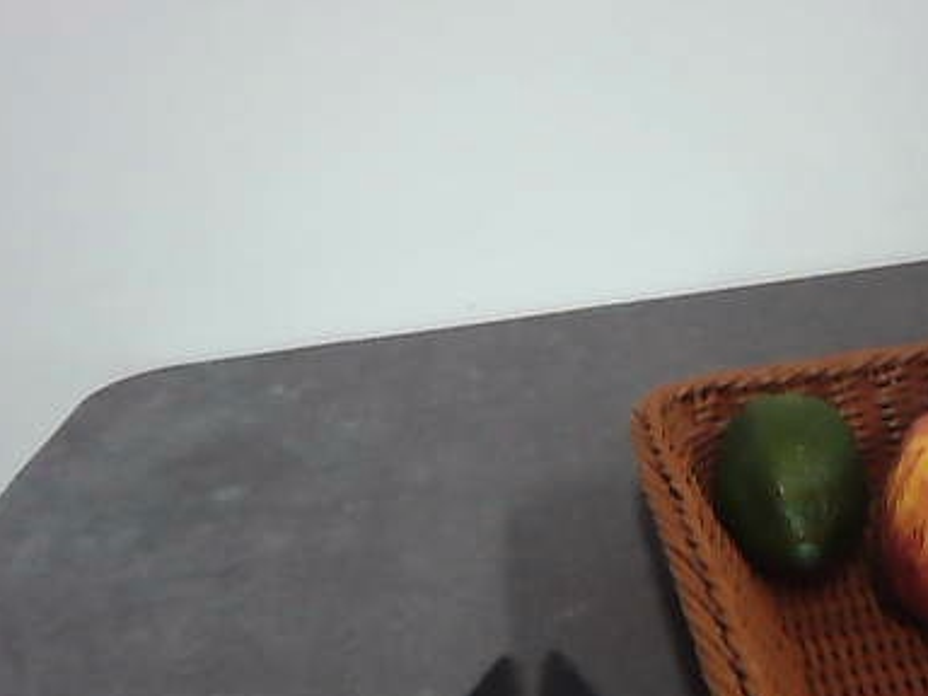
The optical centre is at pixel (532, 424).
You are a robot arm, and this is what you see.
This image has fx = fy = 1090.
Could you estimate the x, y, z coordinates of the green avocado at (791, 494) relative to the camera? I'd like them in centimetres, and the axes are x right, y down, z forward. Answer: [8.9, 2.4, 37.9]
